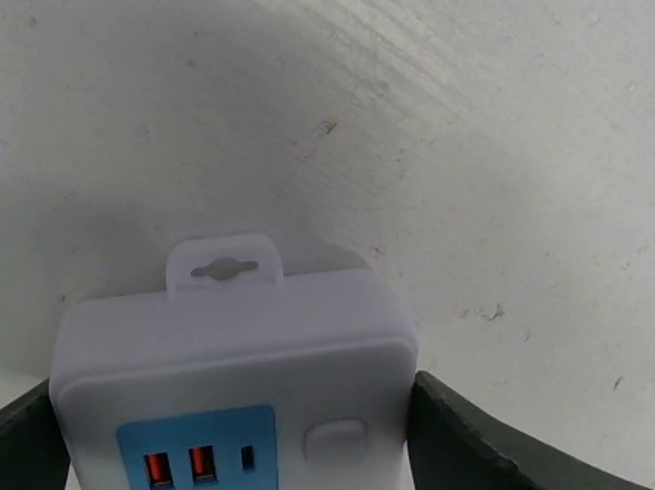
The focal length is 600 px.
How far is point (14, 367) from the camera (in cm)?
14.9
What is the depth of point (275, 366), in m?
0.12
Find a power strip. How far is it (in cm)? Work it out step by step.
Position in the image: (231, 404)
Edge pixels: (66, 440), (403, 440)
Apparent size = 403 - 66 = 337 px
Actual size ≈ 7.4 cm
Depth = focal length × actual size / apparent size = 600 × 7.4 / 337 = 13.2 cm
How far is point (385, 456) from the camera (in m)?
0.14
